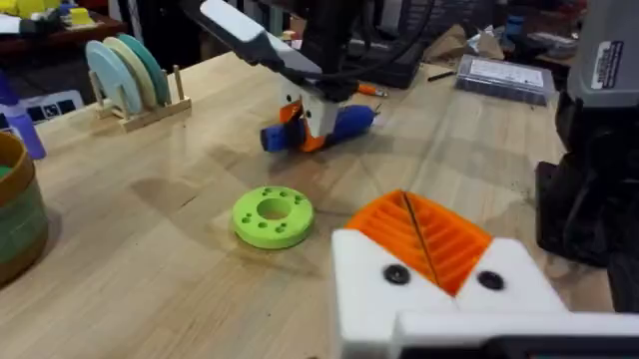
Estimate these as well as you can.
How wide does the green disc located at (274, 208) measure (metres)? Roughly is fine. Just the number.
0.09
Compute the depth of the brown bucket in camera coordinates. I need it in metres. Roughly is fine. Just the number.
0.32
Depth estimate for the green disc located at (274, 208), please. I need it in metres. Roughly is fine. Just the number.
0.42
